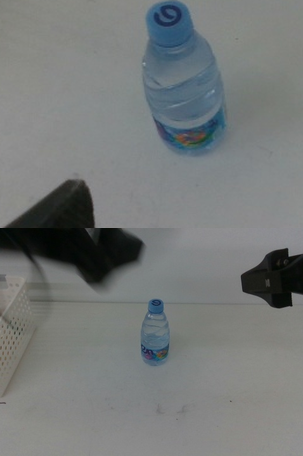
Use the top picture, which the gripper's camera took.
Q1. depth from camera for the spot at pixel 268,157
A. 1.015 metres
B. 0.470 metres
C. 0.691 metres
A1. B

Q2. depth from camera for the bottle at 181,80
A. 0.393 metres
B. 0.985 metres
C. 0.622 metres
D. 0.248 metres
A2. A

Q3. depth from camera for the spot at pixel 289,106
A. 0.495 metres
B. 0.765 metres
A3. A

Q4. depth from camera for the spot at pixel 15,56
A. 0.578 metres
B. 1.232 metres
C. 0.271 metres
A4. A

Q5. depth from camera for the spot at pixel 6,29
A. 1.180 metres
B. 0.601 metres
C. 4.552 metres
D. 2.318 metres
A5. B

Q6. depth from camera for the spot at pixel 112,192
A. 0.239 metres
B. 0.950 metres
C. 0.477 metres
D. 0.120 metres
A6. C

